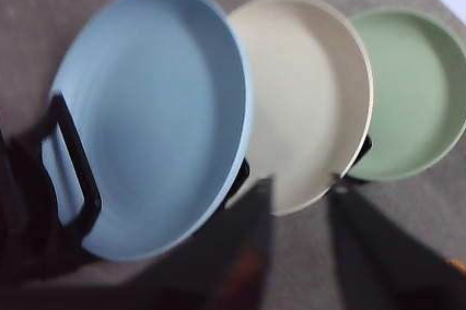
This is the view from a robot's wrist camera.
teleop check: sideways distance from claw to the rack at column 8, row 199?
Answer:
0.182 m left
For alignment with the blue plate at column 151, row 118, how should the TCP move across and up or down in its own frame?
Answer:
0.117 m left, 0.085 m down
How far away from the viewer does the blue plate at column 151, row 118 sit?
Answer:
~0.388 m
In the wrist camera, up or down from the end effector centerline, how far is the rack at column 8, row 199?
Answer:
0.100 m down
